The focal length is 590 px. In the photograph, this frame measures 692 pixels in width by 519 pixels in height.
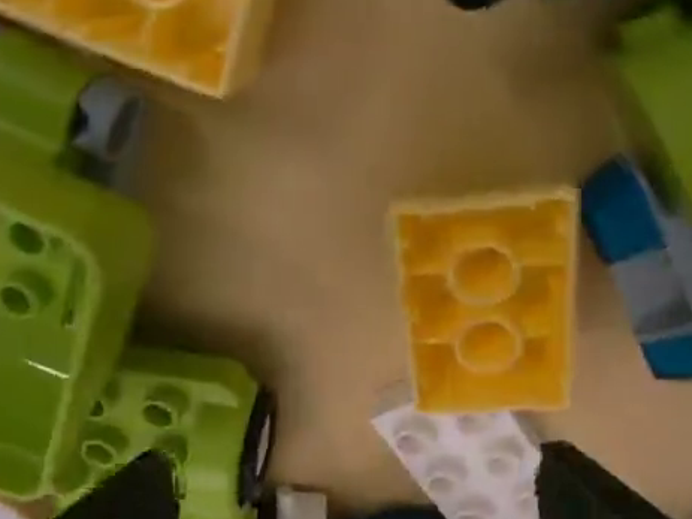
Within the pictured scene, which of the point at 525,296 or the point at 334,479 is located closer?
the point at 525,296

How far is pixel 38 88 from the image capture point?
0.354ft

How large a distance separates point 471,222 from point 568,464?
0.155ft

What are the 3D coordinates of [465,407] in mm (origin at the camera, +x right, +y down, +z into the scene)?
(26, 32, 126)

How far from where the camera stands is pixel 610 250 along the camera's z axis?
0.383 ft

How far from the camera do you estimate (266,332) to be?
0.499 ft

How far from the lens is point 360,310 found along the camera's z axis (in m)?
0.146

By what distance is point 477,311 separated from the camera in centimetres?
11.9

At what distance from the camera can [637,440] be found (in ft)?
0.508

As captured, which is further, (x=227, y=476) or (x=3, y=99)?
(x=227, y=476)

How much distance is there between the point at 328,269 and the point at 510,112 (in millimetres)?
55

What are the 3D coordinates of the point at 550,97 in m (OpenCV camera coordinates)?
(0.041, -0.033, 0.117)

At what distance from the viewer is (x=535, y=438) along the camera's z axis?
154 millimetres

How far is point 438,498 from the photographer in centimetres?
15.8

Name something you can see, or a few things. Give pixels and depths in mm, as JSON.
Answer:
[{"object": "small yellow block", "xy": [484, 302], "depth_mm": 116}, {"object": "larger yellow block", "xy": [230, 27], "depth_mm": 99}, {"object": "white studded plate", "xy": [470, 486], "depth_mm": 155}]
